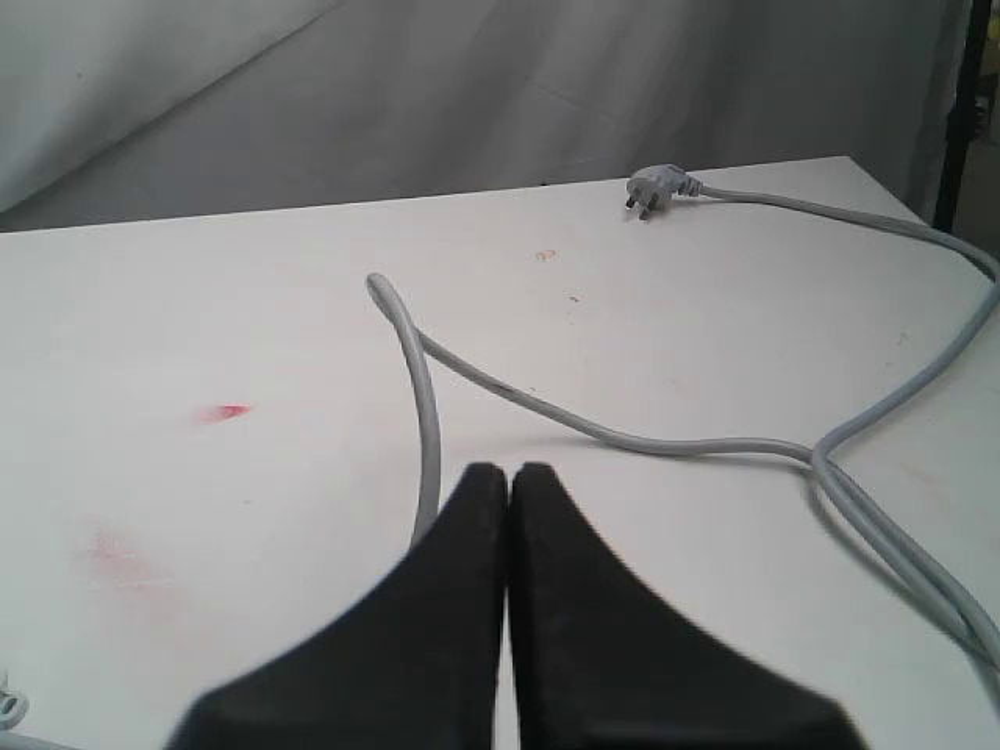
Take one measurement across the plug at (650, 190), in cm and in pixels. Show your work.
Physical span: about 5.6 cm
Edge pixels: (625, 202), (689, 173)
Span in pixels = sqrt((689 - 625)^2 + (202 - 173)^2) = 70 px
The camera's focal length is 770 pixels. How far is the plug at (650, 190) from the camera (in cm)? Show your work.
Distance = focal length * physical span / span in pixels = 770 * 5.6 / 70 = 61.6 cm
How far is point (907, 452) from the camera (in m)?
0.378
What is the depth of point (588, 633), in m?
0.069
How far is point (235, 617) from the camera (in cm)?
32.8
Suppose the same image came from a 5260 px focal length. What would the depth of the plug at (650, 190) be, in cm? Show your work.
Distance = focal length * physical span / span in pixels = 5260 * 5.6 / 70 = 420.8 cm
